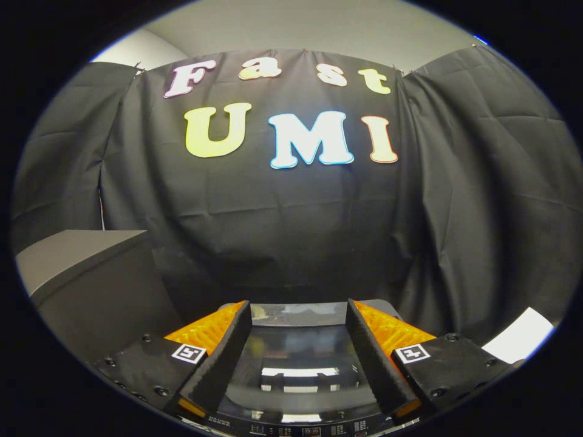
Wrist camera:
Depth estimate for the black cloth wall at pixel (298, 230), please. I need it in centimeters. 85.0cm.
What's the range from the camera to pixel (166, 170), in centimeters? 75.5cm.
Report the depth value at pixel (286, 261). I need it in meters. 0.859m.
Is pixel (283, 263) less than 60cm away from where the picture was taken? No.
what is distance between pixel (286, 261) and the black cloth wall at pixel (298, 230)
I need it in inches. 6.6in.
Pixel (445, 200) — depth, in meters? 0.694m.
